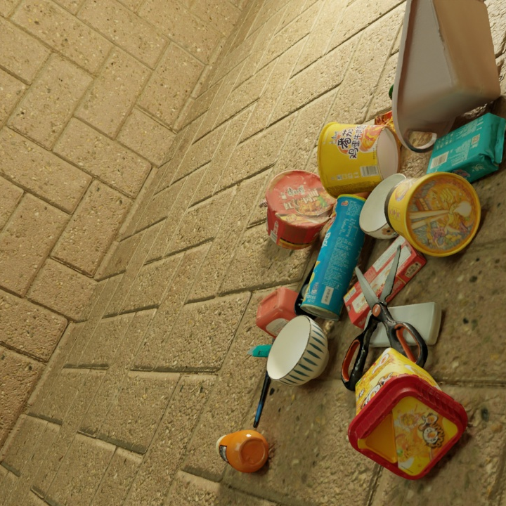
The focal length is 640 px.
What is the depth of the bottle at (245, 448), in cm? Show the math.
Edge pixels: (216, 445), (269, 445)
Real span ≈ 8.9 cm
Apparent span = 269 − 216 = 53 px
Distance = focal length × real span / apparent span = 640 × 8.9 / 53 = 107.5 cm
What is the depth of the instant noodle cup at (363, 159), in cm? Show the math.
Edge pixels: (316, 157), (399, 157)
Real span ≈ 14.7 cm
Apparent span = 399 − 316 = 83 px
Distance = focal length × real span / apparent span = 640 × 14.7 / 83 = 113.3 cm
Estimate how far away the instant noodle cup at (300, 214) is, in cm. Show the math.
Edge pixels: (300, 170), (300, 249)
Real span ≈ 15.6 cm
Apparent span = 249 − 170 = 79 px
Distance = focal length × real span / apparent span = 640 × 15.6 / 79 = 126.4 cm
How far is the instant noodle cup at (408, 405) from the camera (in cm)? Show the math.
Edge pixels: (356, 382), (441, 458)
Real span ≈ 13.9 cm
Apparent span = √((441 − 356)² + (458 − 382)²) = 114 px
Distance = focal length × real span / apparent span = 640 × 13.9 / 114 = 78.0 cm
